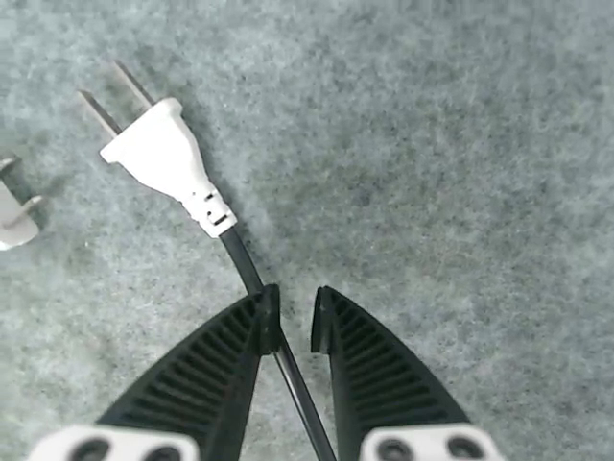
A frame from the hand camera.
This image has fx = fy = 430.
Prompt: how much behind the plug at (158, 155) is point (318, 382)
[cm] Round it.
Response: 2 centimeters

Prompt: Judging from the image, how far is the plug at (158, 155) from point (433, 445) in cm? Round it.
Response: 10 centimeters

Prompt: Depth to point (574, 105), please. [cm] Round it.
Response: 12 centimeters

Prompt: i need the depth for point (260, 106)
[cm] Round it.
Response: 13 centimeters

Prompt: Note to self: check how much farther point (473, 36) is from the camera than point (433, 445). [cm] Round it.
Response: 5 centimeters

